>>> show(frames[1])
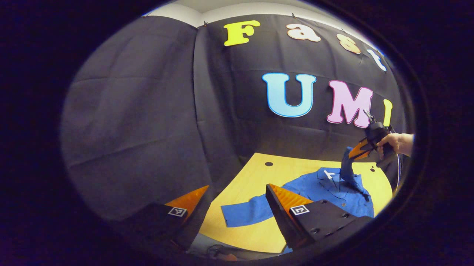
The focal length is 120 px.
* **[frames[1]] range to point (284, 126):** 69.4 cm.
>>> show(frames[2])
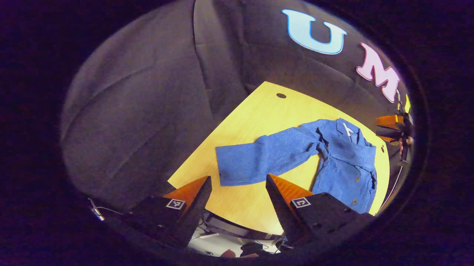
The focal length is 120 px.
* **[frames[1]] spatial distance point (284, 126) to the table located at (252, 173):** 38.5 cm.
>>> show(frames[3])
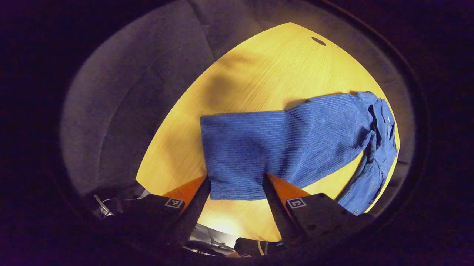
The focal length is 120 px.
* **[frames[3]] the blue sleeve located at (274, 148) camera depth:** 15.9 cm.
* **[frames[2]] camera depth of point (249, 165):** 31.8 cm.
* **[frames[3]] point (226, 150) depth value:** 15.7 cm.
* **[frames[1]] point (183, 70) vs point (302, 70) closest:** Point (302, 70).
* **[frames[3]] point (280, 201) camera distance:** 8.1 cm.
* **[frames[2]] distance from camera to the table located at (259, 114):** 45.4 cm.
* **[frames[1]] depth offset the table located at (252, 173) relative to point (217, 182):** -29.6 cm.
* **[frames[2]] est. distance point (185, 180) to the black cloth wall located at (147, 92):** 44.8 cm.
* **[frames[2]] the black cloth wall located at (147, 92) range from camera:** 37.9 cm.
